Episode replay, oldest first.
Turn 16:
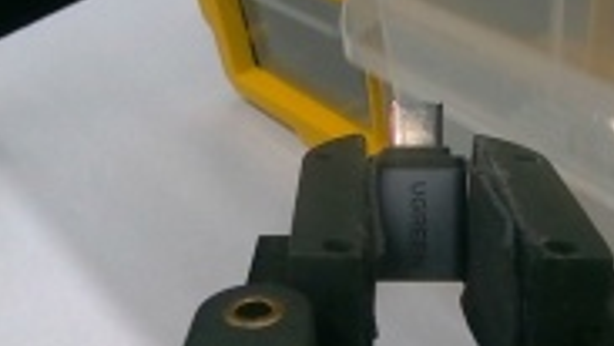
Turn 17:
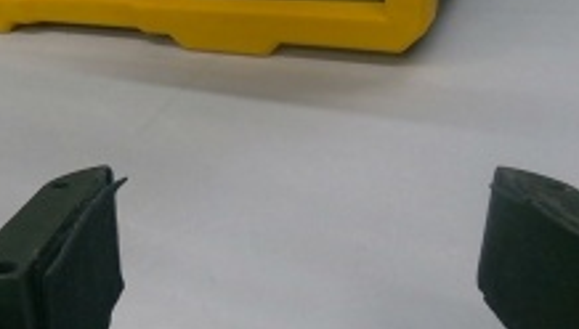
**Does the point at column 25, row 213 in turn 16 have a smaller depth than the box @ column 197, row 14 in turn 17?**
no

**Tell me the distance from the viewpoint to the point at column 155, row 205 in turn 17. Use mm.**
about 212 mm

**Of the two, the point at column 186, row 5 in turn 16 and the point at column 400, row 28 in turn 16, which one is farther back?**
the point at column 186, row 5 in turn 16

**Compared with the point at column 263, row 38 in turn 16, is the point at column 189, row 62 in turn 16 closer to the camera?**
no

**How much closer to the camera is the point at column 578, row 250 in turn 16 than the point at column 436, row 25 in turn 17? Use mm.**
217 mm

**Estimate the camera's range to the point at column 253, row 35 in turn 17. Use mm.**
about 283 mm

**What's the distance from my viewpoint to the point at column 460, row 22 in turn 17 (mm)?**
about 291 mm

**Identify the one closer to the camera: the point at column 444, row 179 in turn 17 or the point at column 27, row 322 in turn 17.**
the point at column 27, row 322 in turn 17

